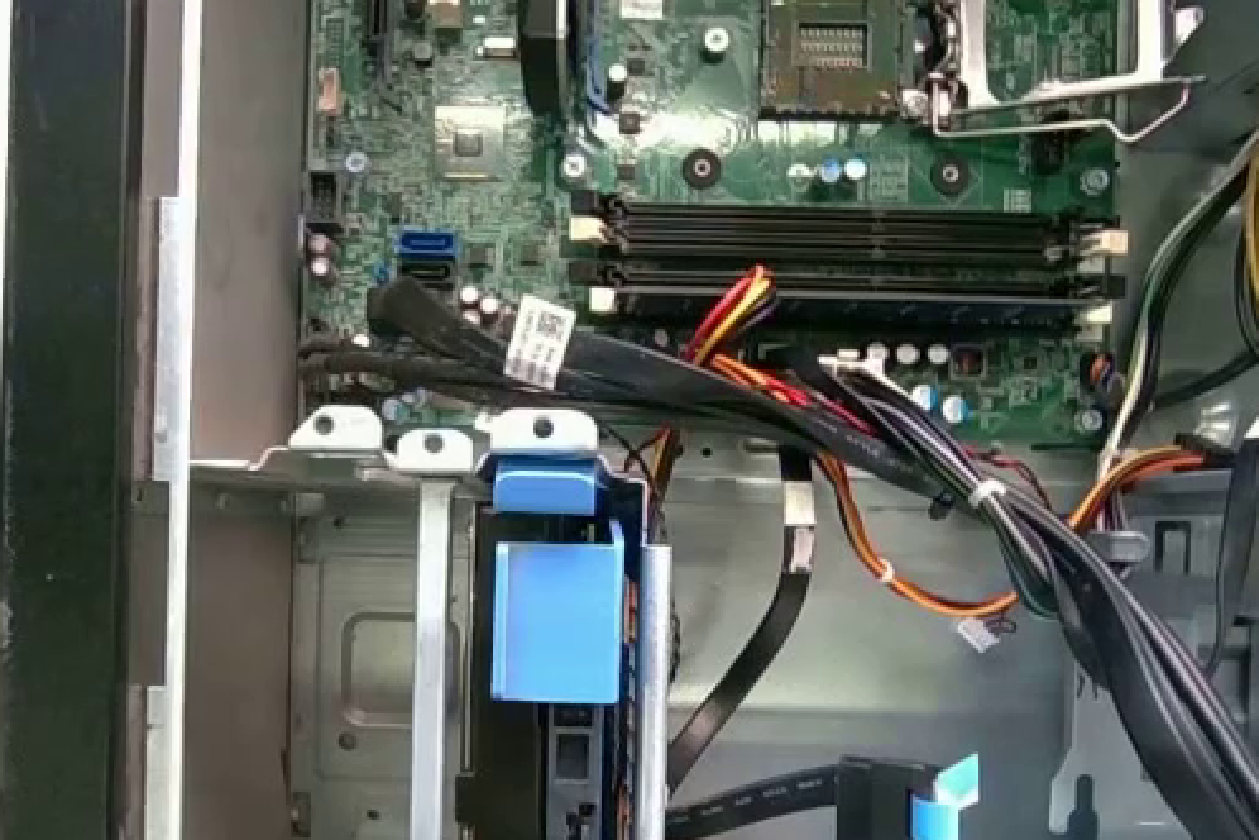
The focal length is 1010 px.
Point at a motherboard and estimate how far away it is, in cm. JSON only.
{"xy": [597, 115], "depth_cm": 30.2}
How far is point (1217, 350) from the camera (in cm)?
30.6
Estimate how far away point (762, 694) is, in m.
0.320
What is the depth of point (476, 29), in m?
0.303
